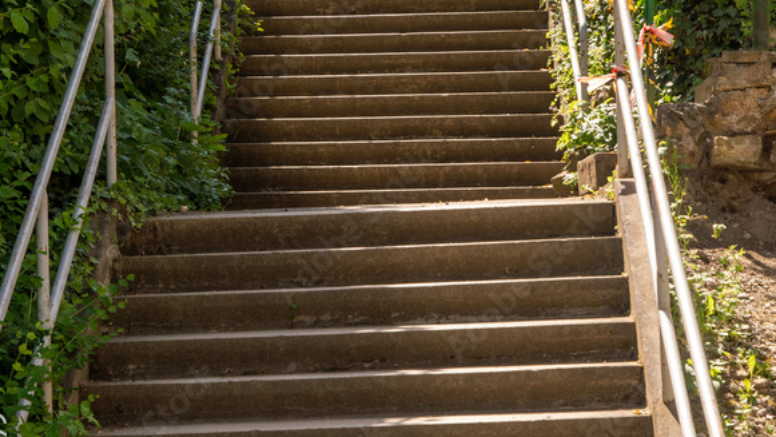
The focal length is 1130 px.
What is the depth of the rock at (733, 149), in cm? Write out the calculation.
Opposite edges: (710, 151), (762, 151)
Actual span ≈ 24.7 cm
Apparent span = 762 - 710 = 52 px
Depth = focal length × actual span / apparent span = 1130 × 24.7 / 52 = 536.8 cm
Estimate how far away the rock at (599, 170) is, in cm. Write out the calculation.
Opposite edges: (596, 152), (596, 190)
Actual span ≈ 18.3 cm
Apparent span = 190 - 152 = 38 px
Depth = focal length × actual span / apparent span = 1130 × 18.3 / 38 = 544.2 cm
